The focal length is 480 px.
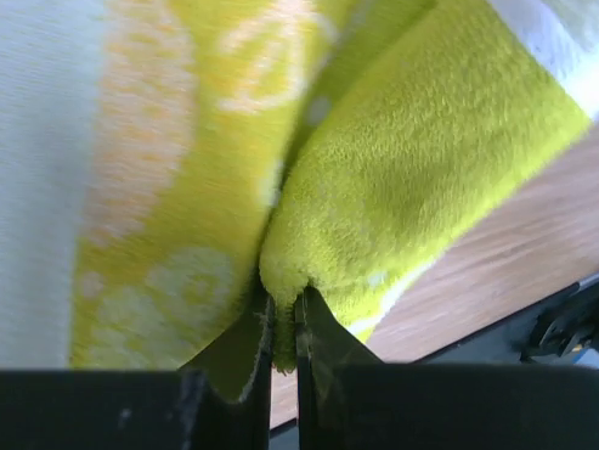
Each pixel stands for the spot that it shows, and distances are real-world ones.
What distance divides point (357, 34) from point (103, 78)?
66 mm

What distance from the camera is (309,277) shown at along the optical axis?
5.04 inches

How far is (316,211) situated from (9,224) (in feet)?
0.230

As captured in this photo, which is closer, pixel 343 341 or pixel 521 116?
pixel 343 341

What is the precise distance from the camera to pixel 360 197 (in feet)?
0.409

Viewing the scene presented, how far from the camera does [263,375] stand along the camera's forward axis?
8.0cm

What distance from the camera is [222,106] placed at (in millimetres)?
106

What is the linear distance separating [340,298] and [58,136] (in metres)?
0.081

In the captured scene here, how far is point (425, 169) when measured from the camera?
12.3 cm

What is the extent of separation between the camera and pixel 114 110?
9.8 centimetres

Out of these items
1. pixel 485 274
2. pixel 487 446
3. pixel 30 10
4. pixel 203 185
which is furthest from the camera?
pixel 485 274

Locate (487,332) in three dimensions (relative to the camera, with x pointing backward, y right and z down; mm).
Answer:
(-312, 124, 71)

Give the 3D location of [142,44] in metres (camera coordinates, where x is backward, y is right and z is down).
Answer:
(-0.095, -0.031, -0.036)

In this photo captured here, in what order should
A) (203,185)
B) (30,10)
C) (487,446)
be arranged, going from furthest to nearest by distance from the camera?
(203,185) → (30,10) → (487,446)

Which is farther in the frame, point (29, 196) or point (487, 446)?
point (29, 196)

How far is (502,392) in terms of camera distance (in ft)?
0.109

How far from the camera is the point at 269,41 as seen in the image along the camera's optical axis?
106 mm

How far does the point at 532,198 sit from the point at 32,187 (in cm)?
23.3

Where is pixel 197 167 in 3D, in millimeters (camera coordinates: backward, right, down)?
(-111, -24, -13)

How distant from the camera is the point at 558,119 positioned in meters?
0.118

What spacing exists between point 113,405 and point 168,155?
0.082 m

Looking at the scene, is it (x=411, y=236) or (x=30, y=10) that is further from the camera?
(x=411, y=236)

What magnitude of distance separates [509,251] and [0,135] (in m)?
0.252
